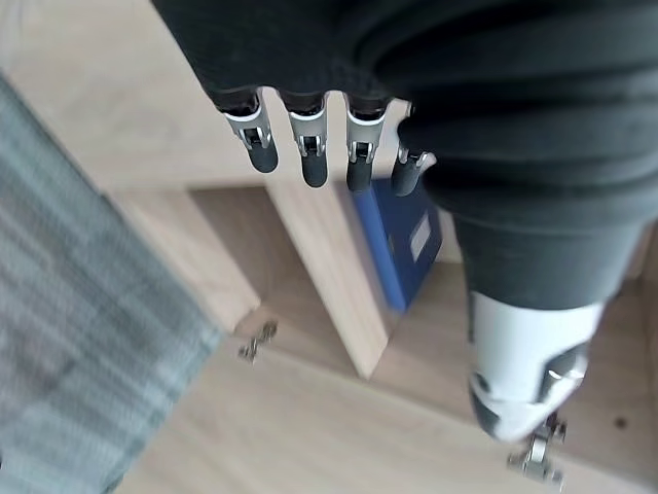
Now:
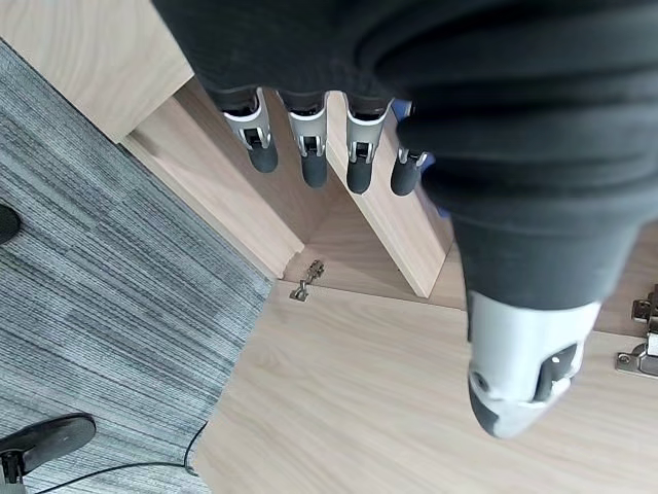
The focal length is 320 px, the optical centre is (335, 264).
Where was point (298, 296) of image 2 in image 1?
[246, 354]
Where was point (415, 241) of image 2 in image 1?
[362, 326]
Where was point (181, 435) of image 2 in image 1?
[89, 489]
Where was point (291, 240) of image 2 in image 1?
[249, 296]
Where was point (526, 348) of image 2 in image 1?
on the gripper
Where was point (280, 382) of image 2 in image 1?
[213, 443]
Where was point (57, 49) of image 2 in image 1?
[68, 107]
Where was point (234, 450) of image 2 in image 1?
out of view
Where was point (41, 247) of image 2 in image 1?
out of view
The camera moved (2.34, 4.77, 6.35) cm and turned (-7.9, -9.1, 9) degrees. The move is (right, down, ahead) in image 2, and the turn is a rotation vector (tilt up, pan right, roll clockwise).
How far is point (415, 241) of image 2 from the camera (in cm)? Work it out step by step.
Same point in image 1: (362, 326)
Lens distortion: small
Without the rotation = (362, 326) rotated by (7.9, 9.1, -9) degrees = (419, 273)
Disparity in y = 273 - 241 = 32 px
Pixels from centre = 273 - 264 = 9 px
Depth = (focal length × move down - pixels from centre × move ahead) / disparity = (320 × 4.77 - 9 × 6.35) / 32 = (1526.4 - 57.15) / 32 = 1469.25 / 32 = 45.9 cm
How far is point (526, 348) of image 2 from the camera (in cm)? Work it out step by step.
Same point in image 1: it moves with the camera, so can't triangulate
Depth ≈ 7.1 cm
